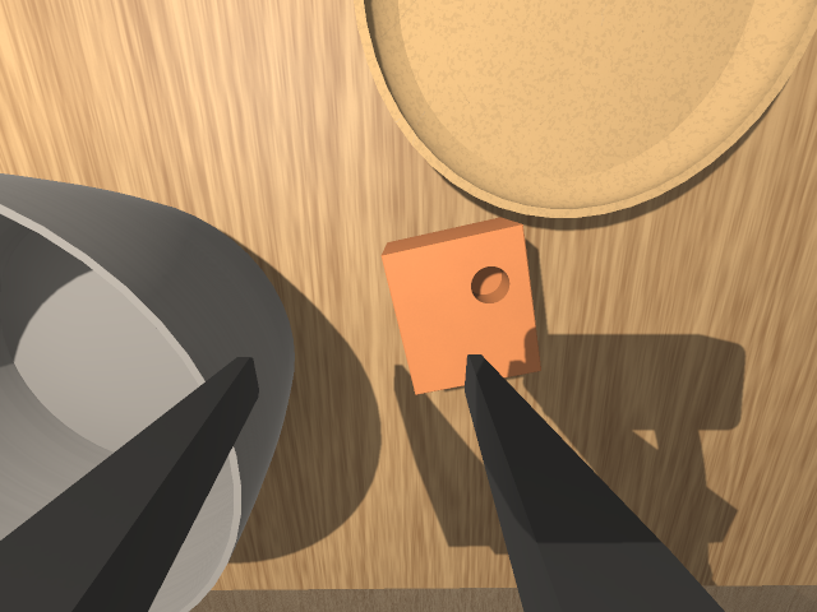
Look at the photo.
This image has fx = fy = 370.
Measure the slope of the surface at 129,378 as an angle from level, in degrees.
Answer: 0
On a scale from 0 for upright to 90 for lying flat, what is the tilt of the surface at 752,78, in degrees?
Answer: 45
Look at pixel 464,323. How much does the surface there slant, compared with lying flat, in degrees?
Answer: 0
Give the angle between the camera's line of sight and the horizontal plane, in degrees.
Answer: 72
